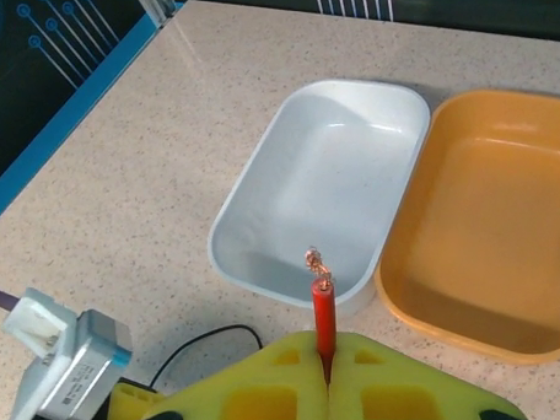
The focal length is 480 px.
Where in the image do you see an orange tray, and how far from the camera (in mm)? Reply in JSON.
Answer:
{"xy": [505, 227], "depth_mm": 431}

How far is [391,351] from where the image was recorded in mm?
83

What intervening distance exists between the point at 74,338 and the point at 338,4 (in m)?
0.574

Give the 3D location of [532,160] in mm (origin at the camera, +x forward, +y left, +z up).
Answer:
(454, -251, 49)

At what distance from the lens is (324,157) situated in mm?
537

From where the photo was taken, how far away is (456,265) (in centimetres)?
42.7

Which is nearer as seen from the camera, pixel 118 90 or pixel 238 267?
pixel 238 267

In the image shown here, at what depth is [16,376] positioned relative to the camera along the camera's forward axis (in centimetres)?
51.8

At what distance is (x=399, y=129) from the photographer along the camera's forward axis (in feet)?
1.671

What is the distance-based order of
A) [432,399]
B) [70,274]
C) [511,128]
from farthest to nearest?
[70,274]
[511,128]
[432,399]

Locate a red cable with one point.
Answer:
(322,313)

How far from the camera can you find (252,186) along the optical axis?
49.0 cm

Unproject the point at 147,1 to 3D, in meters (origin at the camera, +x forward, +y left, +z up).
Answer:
(0.819, 0.224, 0.355)

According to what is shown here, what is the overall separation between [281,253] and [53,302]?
26.5 centimetres

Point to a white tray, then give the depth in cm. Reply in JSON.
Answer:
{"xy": [321, 190], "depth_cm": 51.6}

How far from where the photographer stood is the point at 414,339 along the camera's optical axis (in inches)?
16.17

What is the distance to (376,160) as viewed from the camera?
512mm

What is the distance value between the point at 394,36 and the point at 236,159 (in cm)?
26.5

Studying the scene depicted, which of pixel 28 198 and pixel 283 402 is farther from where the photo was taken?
pixel 28 198

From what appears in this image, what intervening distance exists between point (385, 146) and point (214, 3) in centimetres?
43.6
